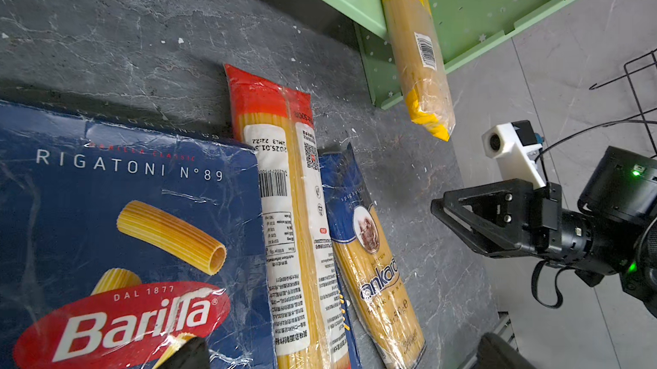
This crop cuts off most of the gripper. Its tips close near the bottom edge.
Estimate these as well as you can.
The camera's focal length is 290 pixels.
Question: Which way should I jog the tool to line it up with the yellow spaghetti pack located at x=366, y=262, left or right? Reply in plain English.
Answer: Aligning the TCP with the yellow spaghetti pack located at x=366, y=262 requires a shift to the right.

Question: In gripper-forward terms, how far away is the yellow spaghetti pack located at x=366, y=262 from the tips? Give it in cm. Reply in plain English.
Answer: Only counting the approach direction, the yellow spaghetti pack located at x=366, y=262 is forward of the fingertip plane by 20.2 cm.

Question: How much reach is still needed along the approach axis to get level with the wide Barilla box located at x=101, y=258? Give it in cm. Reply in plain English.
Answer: Projected onto the approach axis, the distance from the fingertips to the wide Barilla box located at x=101, y=258 comes to 5.2 cm.

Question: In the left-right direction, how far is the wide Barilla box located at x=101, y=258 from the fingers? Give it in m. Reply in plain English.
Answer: I need to move sideways to line up with the wide Barilla box located at x=101, y=258, and the move is 0.118 m left.

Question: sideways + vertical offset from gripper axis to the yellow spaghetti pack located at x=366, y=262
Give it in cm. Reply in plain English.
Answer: The alignment correction needed for the yellow spaghetti pack located at x=366, y=262 in the tool frame is 2.9 cm right and 13.0 cm down.

